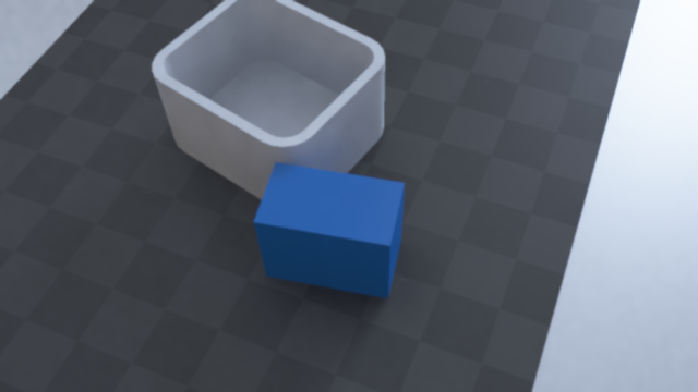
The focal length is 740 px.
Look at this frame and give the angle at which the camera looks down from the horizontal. Roughly 54°
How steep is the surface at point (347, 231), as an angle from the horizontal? Roughly 0°
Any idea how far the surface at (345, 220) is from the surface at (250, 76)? Roughly 7.1 in
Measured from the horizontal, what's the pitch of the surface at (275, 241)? Roughly 90°
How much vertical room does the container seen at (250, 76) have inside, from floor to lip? Roughly 2.3 in
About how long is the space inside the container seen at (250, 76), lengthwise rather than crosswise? Roughly 4.2 in
